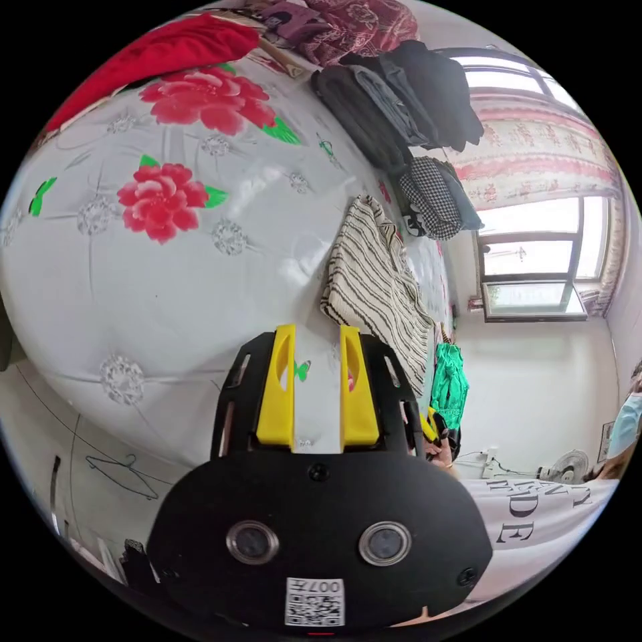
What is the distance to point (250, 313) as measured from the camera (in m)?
0.17

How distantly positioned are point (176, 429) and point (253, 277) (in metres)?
0.15

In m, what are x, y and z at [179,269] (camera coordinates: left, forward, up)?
(0.114, 0.118, 0.046)

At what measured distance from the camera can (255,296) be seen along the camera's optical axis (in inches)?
6.74

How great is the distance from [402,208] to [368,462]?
81.0 centimetres

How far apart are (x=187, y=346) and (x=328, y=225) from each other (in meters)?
0.25

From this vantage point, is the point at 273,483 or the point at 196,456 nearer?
the point at 273,483

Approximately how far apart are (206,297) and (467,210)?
2.495 feet

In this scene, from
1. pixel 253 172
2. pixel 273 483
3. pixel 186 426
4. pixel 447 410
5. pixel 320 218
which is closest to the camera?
pixel 273 483

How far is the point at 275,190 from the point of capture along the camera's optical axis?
19.3 centimetres

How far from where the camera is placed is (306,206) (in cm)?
23.3

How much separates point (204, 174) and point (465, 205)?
0.73 meters

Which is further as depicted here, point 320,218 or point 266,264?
point 320,218

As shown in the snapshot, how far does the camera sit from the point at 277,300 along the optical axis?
0.19 m

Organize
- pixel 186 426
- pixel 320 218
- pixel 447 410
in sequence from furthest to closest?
pixel 447 410 → pixel 320 218 → pixel 186 426

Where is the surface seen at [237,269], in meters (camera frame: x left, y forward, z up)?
(0.080, 0.159, 0.053)

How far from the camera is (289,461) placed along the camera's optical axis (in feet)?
0.16

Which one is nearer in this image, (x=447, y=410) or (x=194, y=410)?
(x=194, y=410)

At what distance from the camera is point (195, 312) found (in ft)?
0.42

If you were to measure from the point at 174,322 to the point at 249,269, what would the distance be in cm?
8.4

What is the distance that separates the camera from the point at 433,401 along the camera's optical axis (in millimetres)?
918

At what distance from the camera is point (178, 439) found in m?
0.10

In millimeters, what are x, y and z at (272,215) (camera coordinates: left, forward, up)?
(60, 190, 129)
